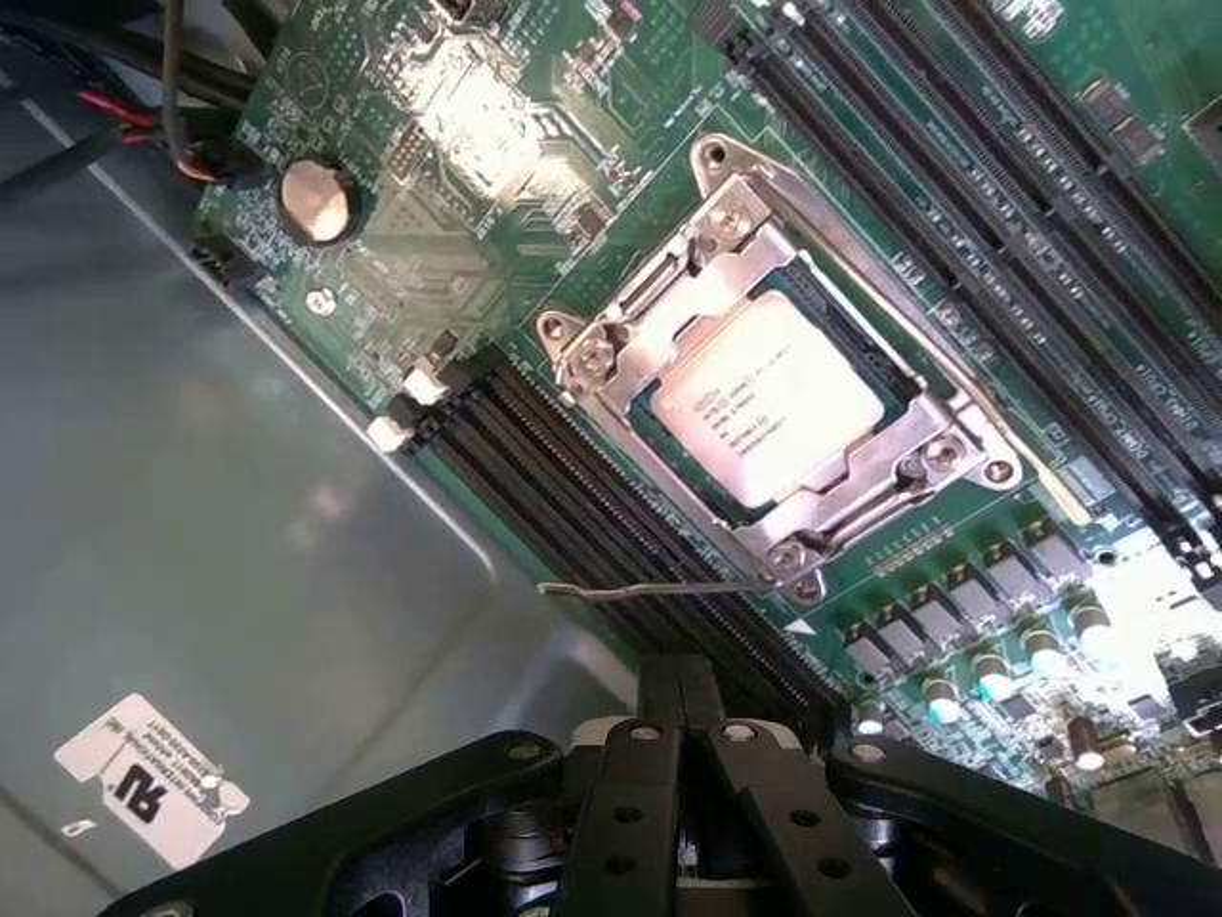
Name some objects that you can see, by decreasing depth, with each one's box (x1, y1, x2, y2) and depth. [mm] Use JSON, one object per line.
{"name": "black cable", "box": [0, 4, 254, 111], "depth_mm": 198}
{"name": "silver CPU processor", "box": [537, 136, 1043, 600], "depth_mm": 171}
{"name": "black cable", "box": [160, 0, 212, 180], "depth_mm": 167}
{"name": "black cable", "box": [0, 126, 124, 206], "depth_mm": 164}
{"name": "green motherboard", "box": [197, 0, 1222, 802], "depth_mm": 141}

